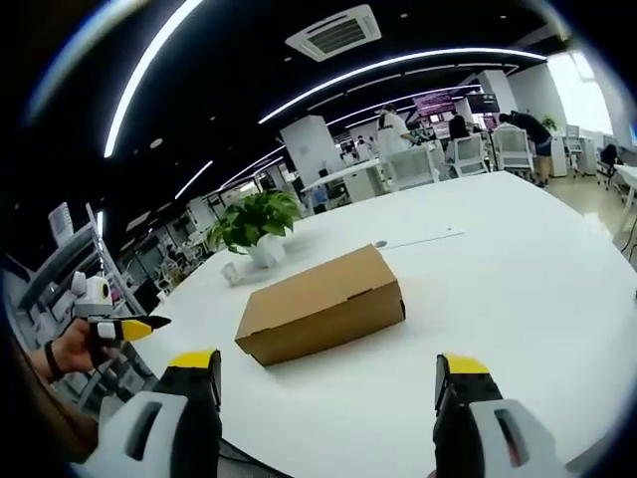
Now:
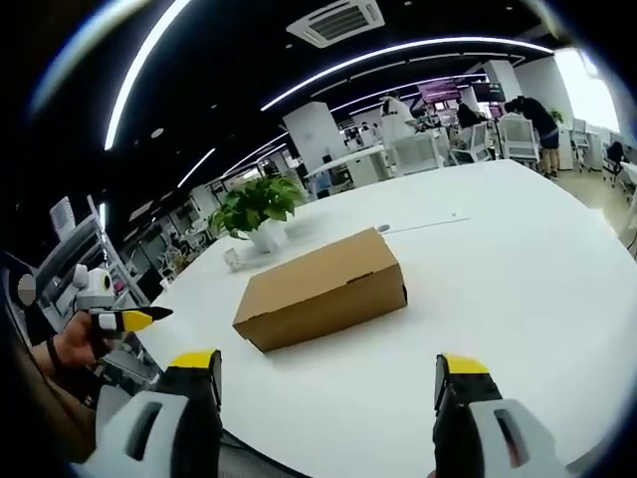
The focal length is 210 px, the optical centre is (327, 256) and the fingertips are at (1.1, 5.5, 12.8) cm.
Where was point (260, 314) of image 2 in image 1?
[262, 329]
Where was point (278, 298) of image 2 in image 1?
[279, 314]
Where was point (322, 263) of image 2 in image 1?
[323, 280]
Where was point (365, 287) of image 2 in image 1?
[365, 303]
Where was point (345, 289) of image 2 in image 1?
[346, 305]
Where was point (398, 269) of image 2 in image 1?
[397, 285]
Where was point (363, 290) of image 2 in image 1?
[363, 306]
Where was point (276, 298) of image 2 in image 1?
[277, 314]
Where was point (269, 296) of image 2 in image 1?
[270, 311]
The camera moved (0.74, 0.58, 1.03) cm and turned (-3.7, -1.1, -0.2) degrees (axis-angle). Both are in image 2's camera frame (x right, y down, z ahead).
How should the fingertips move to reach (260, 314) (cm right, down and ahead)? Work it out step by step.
In image 1: (262, 329)
Lens distortion: small
With the camera's turn undone = (262, 329) rotated by (3.7, 1.1, 0.2) degrees = (267, 314)
Disparity in x = 267 - 260 = 7 px, too small to triangulate
Depth ~ 32.4 cm
Right of the camera ~ -11.0 cm
Down from the camera ~ 9.5 cm
From the fingertips = (right, down, depth) - fingertips = (-11.0, 9.5, 32.4) - (1.1, 5.5, 12.8) = (-12.1, 4.0, 19.6) cm
Would the fingertips close on that exact spot? no
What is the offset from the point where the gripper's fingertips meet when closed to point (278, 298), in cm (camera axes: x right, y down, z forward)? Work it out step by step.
In image 1: (279, 314)
Lens distortion: small
With the camera's turn undone = (279, 314) rotated by (3.7, 1.1, 0.2) degrees = (284, 299)
Disparity in x = 284 - 278 = 6 px, too small to triangulate
Depth ~ 34.1 cm
Right of the camera ~ -8.3 cm
Down from the camera ~ 7.0 cm
From the fingertips = (right, down, depth) - fingertips = (-8.3, 7.0, 34.1) - (1.1, 5.5, 12.8) = (-9.4, 1.5, 21.3) cm
Would the fingertips close on that exact spot? no
